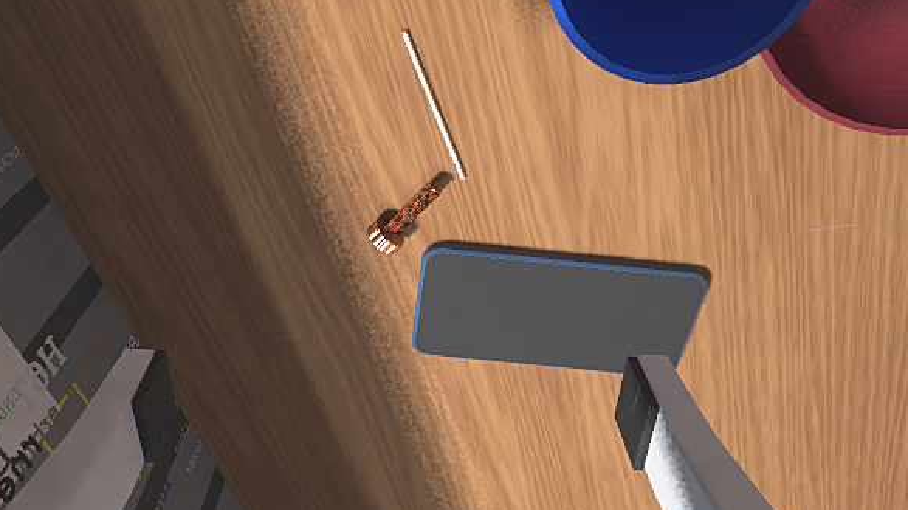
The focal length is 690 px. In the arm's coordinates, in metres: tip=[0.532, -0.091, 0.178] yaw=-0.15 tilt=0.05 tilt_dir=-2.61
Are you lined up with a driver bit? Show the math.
Driver bit: at (433, 103)
Spot straight below the gripper: (417, 98)
Error right in the picture ≈ 0.007 m
Error up in the picture ≈ -0.001 m
Picture right, in the arm's axes = (cos(yaw), sin(yaw)) = (cos(-0.15), sin(-0.15)) = (0.989, -0.149)
Picture up, in the arm's axes = (-sin(yaw), cos(yaw)) = (0.149, 0.989)
Move = error right * picture right + error up * picture up = 0.007 * (0.989, -0.149) + (-0.001) * (0.149, 0.989) = (0.007, -0.002) m
Goal = tip + move = (0.532, -0.091) + (0.007, -0.002) = (0.539, -0.093) m
Distance to move = sqrt(0.007^2 + (-0.002)^2) = 0.007 m
Lined up (within 0.02 m)? 0.007 < 0.02, so yes
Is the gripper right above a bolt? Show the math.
Bolt: at (394, 227)
Spot straight below the gripper: (417, 98)
Error right in the picture ≈ -0.009 m
Error up in the picture ≈ -0.063 m
Picture right, in the arm's axes = (cos(yaw), sin(yaw)) = (cos(-0.15), sin(-0.15)) = (0.989, -0.149)
Picture up, in the arm's axes = (-sin(yaw), cos(yaw)) = (0.149, 0.989)
Move = error right * picture right + error up * picture up = -0.009 * (0.989, -0.149) + (-0.063) * (0.149, 0.989) = (-0.018, -0.061) m
Goal = tip + move = (0.532, -0.091) + (-0.018, -0.061) = (0.514, -0.152) m
Distance to move = sqrt((-0.018)^2 + (-0.061)^2) = 0.064 m
Lined up (within 0.02 m)? 0.064 >= 0.02, so no
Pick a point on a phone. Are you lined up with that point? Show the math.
Phone: at (552, 307)
Spot straight below the gripper: (417, 98)
Error right in the picture ≈ 0.077 m
Error up in the picture ≈ -0.113 m
Picture right, in the arm's axes = (cos(yaw), sin(yaw)) = (cos(-0.15), sin(-0.15)) = (0.989, -0.149)
Picture up, in the arm's axes = (-sin(yaw), cos(yaw)) = (0.149, 0.989)
Move = error right * picture right + error up * picture up = 0.077 * (0.989, -0.149) + (-0.113) * (0.149, 0.989) = (0.059, -0.123) m
Goal = tip + move = (0.532, -0.091) + (0.059, -0.123) = (0.591, -0.214) m
Distance to move = sqrt(0.059^2 + (-0.123)^2) = 0.136 m
Lined up (within 0.02 m)? 0.136 >= 0.02, so no
